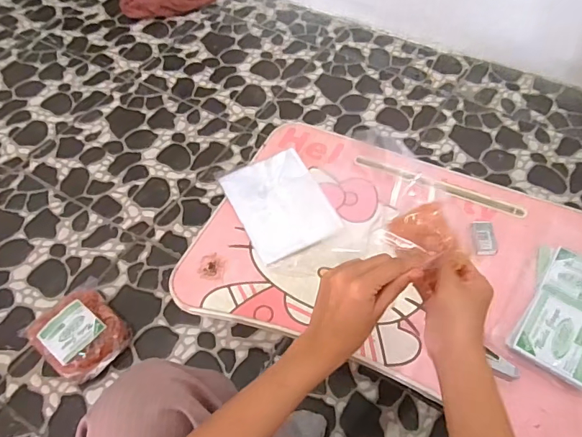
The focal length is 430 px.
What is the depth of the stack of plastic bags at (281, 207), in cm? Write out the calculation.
Endpoints: (257, 162), (304, 250)
Actual span ≈ 15.6 cm
Apparent span = sqrt((304 - 257)^2 + (250 - 162)^2) = 100 px
Distance from the camera = focal length * actual span / apparent span = 430 * 15.6 / 100 = 67.1 cm
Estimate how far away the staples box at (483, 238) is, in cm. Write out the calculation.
Endpoints: (483, 221), (483, 256)
Actual span ≈ 5.1 cm
Apparent span = 256 - 221 = 35 px
Distance from the camera = focal length * actual span / apparent span = 430 * 5.1 / 35 = 62.7 cm
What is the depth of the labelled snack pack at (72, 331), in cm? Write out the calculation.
Endpoints: (48, 364), (112, 308)
Actual span ≈ 15.9 cm
Apparent span = sqrt((112 - 48)^2 + (364 - 308)^2) = 85 px
Distance from the camera = focal length * actual span / apparent span = 430 * 15.9 / 85 = 80.4 cm
